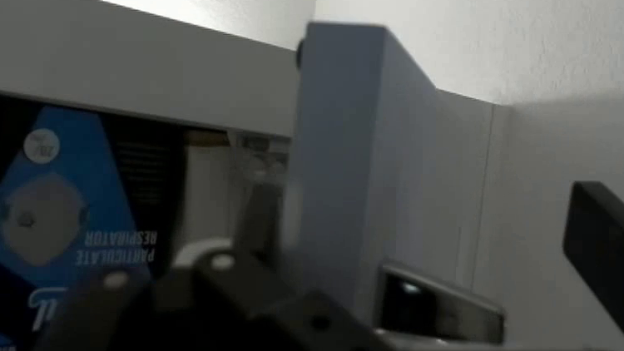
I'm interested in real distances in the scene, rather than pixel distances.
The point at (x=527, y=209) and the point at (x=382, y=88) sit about 0.416 metres from each other.
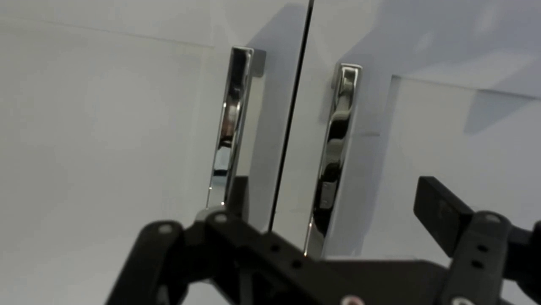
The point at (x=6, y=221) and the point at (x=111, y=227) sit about 0.088 metres from each other.
